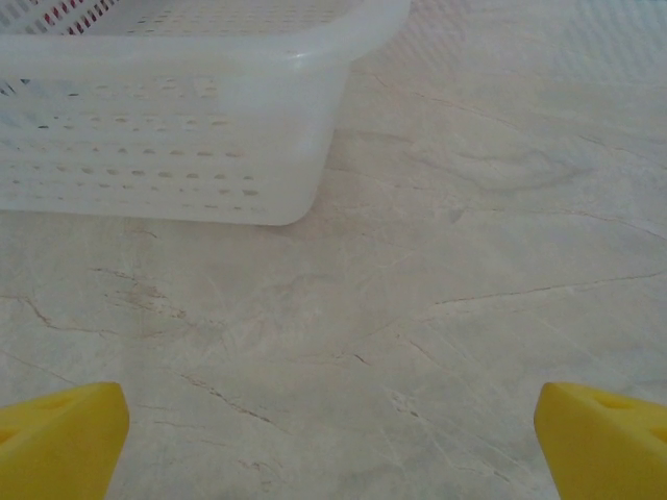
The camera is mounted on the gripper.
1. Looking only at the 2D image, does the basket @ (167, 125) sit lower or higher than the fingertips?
higher
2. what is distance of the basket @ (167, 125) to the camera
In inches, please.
4.8
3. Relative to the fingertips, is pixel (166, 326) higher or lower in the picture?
higher
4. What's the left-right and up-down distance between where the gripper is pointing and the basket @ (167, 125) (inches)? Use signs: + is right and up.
(-1.9, +2.1)
